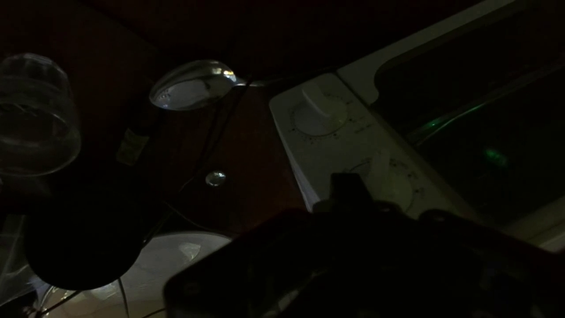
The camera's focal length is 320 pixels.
Q: Is a small rightward camera yaw a good way to centre the pale dish @ (176, 261)?
A: no
Q: Sweeping your eyes across from the left edge, would the pale dish @ (176, 261) be seen before or after the midpoint?
A: before
